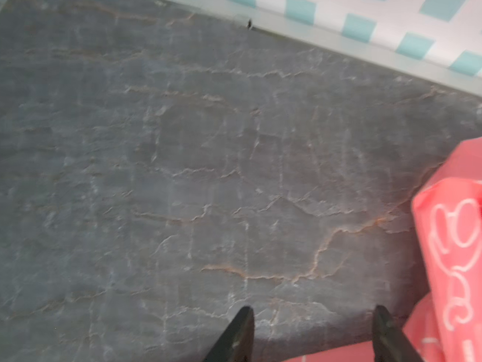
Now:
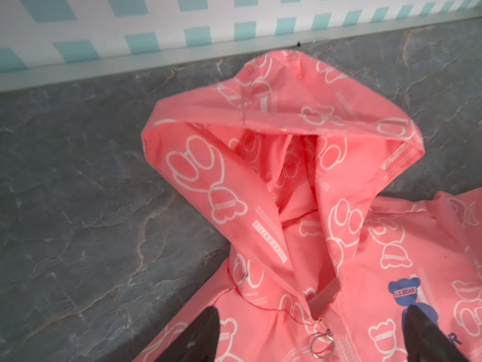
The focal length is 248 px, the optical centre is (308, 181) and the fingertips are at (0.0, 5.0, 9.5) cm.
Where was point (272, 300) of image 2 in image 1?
out of view
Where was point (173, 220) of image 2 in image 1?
[358, 247]
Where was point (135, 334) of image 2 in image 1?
[273, 338]
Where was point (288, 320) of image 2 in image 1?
out of view
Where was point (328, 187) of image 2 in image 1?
out of view
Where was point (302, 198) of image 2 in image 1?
out of view
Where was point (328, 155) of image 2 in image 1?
out of view
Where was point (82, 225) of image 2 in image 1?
[287, 196]
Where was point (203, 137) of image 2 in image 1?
[478, 207]
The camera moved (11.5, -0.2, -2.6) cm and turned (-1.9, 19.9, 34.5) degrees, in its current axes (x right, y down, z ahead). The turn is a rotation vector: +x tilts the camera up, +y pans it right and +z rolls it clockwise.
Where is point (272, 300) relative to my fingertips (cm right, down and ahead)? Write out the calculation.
Same point in image 1: out of view, so can't triangulate
Depth by eye ≈ 21.6 cm
Right of the camera ≈ -3.2 cm
Down from the camera ≈ 9.7 cm
Offset = (right, down, depth) − fingertips = (-3.2, 9.7, 21.6) − (0.0, 5.0, 9.5) = (-3.2, 4.7, 12.1) cm
Would closing now pinch that exact spot? no
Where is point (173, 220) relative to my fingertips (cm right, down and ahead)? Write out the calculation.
Same point in image 1: (358, 247)
Lens distortion: small
Without the rotation = (358, 247) rotated by (1.9, -19.9, -34.5) degrees = (301, 223)
Parallax in x = 301 − 173 = 128 px
Pixels from centre = 301 − 308 = -7 px
Depth = (focal length × move right − pixels from centre × move ahead) ÷ parallax = (248 × 11.5 − (-7) × (-2.6)) ÷ 128 = (2852 − 18.2) ÷ 128 = 2833.8 ÷ 128 = 22.1 cm
Right of the camera ≈ -12.1 cm
Down from the camera ≈ 3.3 cm
Offset = (right, down, depth) − fingertips = (-12.1, 3.3, 22.1) − (0.0, 5.0, 9.5) = (-12.1, -1.7, 12.6) cm
Would closing now pinch that exact spot? no
